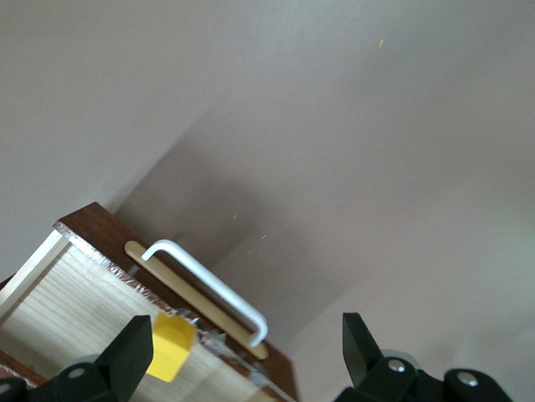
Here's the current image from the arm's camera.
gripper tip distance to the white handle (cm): 20.0
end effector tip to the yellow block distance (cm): 22.8
